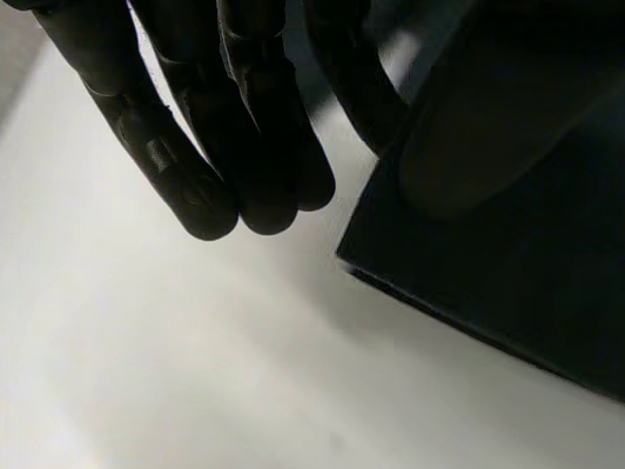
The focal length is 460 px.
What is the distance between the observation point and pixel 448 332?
206mm

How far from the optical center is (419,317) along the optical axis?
213mm

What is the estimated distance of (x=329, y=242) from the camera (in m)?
0.24

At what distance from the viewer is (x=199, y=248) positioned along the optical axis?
290 mm

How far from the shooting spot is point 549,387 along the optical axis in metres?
0.18

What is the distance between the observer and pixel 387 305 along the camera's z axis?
0.731ft
